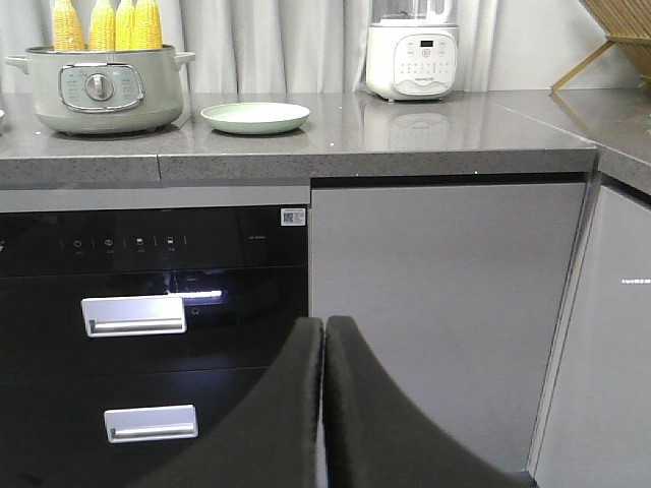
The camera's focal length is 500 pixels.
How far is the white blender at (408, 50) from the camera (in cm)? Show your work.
Actual span ≈ 21.2 cm
Endpoints: (367, 50), (457, 50)
Span in pixels = 457 − 367 = 90 px
Depth = focal length × actual span / span in pixels = 500 × 21.2 / 90 = 117.8 cm
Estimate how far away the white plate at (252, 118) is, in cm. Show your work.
Actual span ≈ 17.6 cm
Endpoints: (203, 118), (306, 118)
Span in pixels = 306 − 203 = 103 px
Depth = focal length × actual span / span in pixels = 500 × 17.6 / 103 = 85.4 cm
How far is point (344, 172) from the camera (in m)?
0.78
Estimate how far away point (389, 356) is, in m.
0.94
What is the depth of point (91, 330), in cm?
86.5
